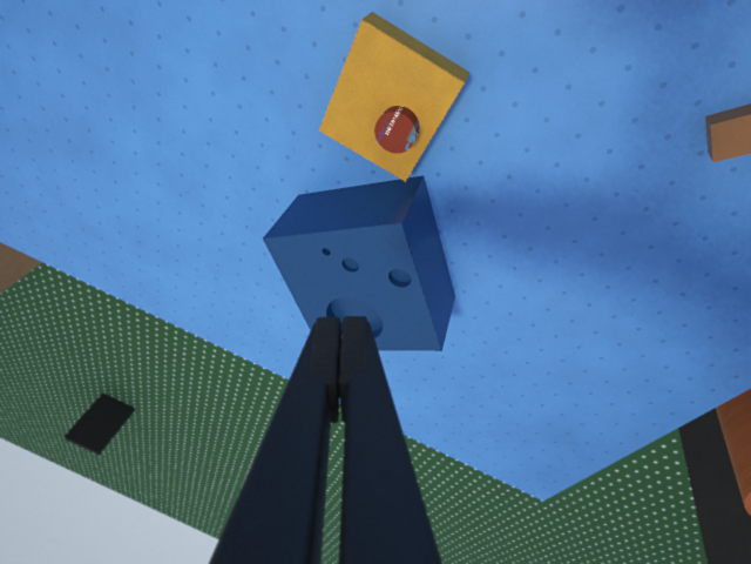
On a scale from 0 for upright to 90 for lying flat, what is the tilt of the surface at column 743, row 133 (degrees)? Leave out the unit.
90
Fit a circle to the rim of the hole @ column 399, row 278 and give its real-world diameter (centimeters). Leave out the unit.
1.5
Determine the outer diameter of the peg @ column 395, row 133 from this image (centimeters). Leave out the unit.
2.4
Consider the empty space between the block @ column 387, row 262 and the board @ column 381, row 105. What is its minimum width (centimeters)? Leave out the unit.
0.6
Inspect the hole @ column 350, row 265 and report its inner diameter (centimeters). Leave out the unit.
1.1
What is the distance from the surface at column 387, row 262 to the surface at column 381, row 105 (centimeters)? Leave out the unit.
9.0
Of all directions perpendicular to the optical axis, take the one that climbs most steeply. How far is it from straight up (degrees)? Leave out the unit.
46
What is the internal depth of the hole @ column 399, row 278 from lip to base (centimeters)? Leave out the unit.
0.5
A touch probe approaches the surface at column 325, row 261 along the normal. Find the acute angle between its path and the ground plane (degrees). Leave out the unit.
89
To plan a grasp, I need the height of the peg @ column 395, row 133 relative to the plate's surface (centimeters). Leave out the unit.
1.0
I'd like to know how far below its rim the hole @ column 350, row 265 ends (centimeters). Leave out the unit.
0.4
